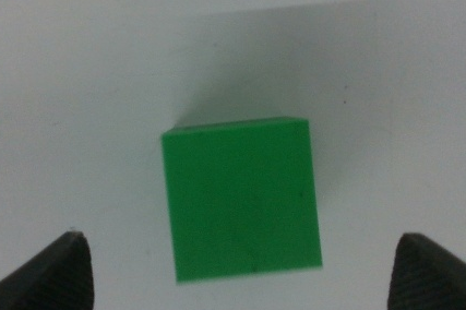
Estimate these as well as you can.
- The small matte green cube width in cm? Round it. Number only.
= 5
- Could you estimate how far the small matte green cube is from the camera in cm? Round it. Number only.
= 16
